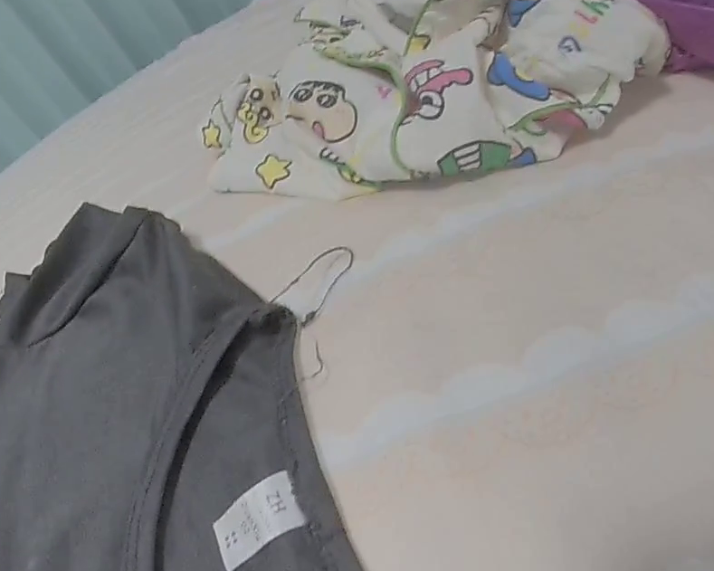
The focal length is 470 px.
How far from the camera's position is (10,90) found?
4.027 feet

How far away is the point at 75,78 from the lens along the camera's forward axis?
1297mm

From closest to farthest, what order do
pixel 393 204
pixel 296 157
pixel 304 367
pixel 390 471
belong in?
pixel 390 471 → pixel 304 367 → pixel 393 204 → pixel 296 157

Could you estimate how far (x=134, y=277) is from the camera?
25.2 cm

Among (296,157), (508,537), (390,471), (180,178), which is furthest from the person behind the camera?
(180,178)

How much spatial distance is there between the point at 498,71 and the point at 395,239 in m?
0.096

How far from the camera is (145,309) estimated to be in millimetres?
232

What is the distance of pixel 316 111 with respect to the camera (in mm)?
253

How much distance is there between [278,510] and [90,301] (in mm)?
197

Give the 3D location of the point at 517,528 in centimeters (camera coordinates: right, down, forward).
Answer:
(4.5, 5.8, 11.5)

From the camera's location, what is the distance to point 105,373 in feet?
0.675

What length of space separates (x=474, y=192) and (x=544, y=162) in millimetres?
38

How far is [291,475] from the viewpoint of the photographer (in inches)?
5.32

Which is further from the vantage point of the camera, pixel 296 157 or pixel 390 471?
pixel 296 157

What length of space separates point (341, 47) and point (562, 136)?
0.152 m

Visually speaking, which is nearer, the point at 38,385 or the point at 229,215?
the point at 38,385

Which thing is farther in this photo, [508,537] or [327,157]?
[327,157]

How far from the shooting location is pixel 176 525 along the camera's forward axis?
0.135 m

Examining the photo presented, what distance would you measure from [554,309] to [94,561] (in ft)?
0.604

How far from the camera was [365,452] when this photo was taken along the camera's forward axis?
0.143 metres

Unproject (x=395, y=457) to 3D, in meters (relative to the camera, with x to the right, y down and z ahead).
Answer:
(0.013, 0.050, 0.139)

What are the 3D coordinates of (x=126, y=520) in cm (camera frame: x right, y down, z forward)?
(-7.9, 8.2, 13.8)

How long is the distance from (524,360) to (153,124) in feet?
1.810
